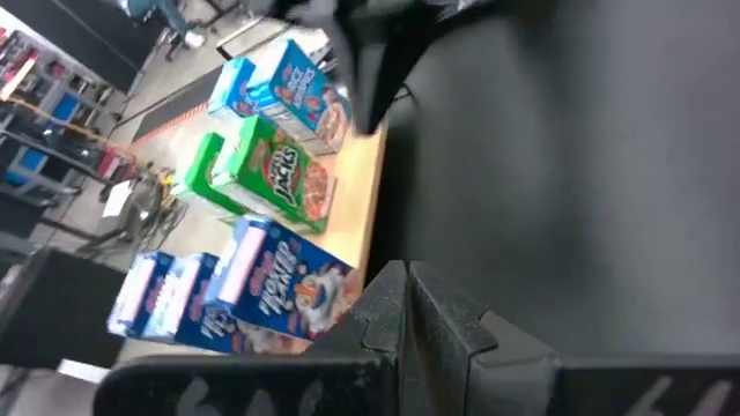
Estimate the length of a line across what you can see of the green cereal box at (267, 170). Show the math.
Actual size: about 12.6 cm
Opposite edges: (227, 147), (330, 206)
Apparent size = sqrt((330 - 227)^2 + (206 - 147)^2) = 119 px
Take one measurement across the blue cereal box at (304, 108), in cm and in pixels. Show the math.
Actual size: about 13.1 cm
Opposite edges: (260, 60), (340, 147)
Apparent size = sqrt((340 - 260)^2 + (147 - 60)^2) = 118 px
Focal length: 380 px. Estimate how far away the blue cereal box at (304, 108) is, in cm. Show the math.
Depth = focal length * actual size / apparent size = 380 * 13.1 / 118 = 42.2 cm
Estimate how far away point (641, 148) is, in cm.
31.2
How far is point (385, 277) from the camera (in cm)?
9.1
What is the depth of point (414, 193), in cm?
42.6
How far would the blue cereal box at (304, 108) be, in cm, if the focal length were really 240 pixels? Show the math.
Depth = focal length * actual size / apparent size = 240 * 13.1 / 118 = 26.6 cm
